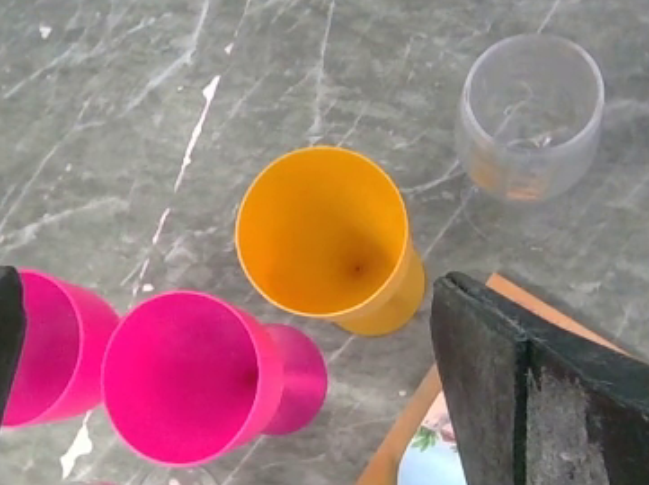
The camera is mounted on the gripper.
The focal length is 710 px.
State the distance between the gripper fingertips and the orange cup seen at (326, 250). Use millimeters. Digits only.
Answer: 279
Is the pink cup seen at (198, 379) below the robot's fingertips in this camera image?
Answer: yes
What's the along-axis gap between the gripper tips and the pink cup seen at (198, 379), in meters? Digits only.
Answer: 0.098
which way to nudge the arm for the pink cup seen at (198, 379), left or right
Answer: left
